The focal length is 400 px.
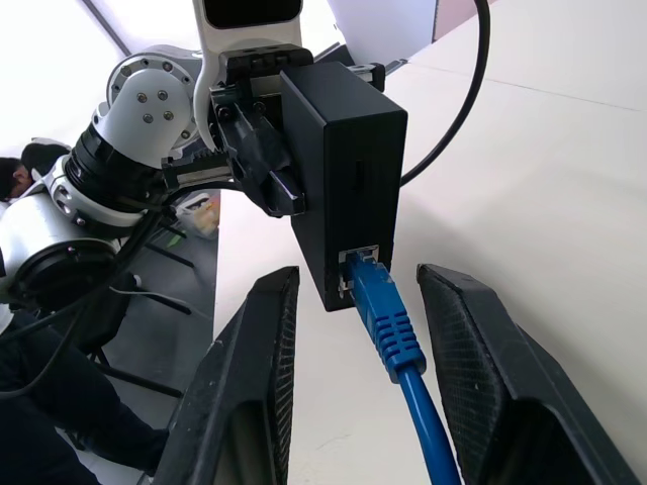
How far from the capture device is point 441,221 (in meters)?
0.326

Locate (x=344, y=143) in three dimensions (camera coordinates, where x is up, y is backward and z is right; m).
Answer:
(0.024, -0.096, 0.006)

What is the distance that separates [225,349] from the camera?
6.7 cm

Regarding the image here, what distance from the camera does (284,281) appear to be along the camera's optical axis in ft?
0.268

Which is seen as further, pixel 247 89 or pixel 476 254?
pixel 476 254

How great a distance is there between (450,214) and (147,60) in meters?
0.242

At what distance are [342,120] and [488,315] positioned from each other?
5.3 centimetres

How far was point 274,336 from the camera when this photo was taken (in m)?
0.067

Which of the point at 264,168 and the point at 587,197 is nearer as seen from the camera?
the point at 264,168

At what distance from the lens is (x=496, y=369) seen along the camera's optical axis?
61 millimetres

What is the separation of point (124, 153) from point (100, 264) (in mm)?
74

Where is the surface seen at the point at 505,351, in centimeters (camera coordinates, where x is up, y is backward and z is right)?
(-1.7, -6.3, 3.0)

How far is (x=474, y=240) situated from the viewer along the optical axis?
296 mm

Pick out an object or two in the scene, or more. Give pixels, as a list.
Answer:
- blue Ethernet cable (390, 328)

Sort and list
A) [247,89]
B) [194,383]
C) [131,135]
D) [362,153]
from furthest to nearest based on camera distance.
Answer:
[131,135]
[247,89]
[362,153]
[194,383]

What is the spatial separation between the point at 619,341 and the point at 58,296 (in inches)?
12.59

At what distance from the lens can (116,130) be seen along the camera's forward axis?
22.4cm

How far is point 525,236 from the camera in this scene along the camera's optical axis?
0.277 metres
